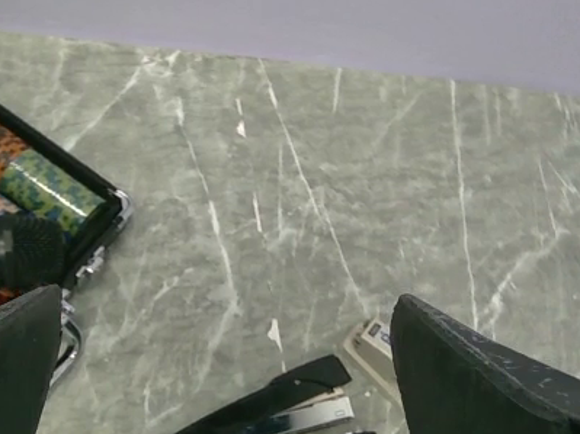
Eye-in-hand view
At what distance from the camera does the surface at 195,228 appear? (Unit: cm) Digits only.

47.2

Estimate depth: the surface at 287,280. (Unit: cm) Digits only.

48.2

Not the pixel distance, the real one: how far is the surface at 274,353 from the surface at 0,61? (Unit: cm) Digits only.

33.9

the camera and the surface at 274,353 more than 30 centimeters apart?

yep

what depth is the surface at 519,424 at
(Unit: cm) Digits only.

8.0

